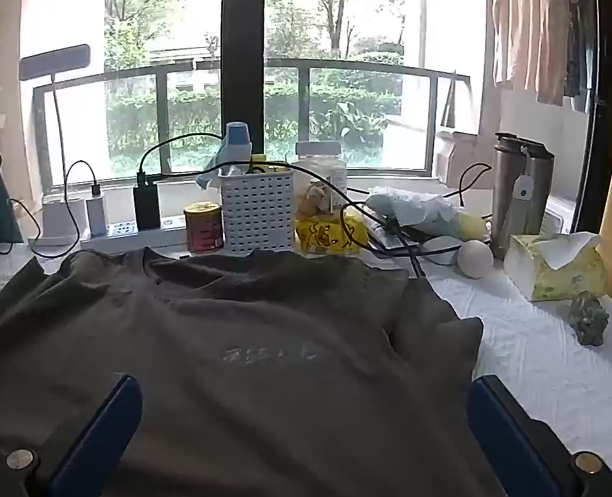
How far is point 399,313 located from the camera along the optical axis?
357 mm

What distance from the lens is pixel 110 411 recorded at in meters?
0.08

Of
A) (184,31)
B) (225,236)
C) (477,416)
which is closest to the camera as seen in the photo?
(477,416)

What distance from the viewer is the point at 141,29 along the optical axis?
5.320ft

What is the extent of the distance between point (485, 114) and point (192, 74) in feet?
5.20

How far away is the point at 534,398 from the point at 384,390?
125 mm

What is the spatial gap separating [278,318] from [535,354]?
0.808 feet

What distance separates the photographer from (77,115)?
1761 millimetres

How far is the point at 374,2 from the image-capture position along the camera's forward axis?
1832mm

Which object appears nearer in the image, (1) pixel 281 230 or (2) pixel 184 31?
(1) pixel 281 230

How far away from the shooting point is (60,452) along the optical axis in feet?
0.19

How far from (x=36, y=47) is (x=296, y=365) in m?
2.20

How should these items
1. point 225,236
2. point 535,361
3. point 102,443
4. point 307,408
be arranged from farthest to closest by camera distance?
point 225,236 → point 535,361 → point 307,408 → point 102,443

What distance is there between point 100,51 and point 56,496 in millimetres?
2161

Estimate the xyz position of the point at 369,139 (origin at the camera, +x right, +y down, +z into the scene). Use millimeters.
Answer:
(362, -627, 2150)

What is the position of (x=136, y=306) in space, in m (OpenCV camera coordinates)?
(-0.183, 0.060, 0.385)

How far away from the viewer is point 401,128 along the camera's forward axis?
2145 mm

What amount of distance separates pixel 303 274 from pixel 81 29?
78.57 inches

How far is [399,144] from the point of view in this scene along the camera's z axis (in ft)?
7.16

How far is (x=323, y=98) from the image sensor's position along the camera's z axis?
2006mm

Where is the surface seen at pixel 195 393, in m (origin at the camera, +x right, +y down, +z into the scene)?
(-0.084, 0.109, 0.271)

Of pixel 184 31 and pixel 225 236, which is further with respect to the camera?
pixel 184 31

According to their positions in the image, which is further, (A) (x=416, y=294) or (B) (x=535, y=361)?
(A) (x=416, y=294)
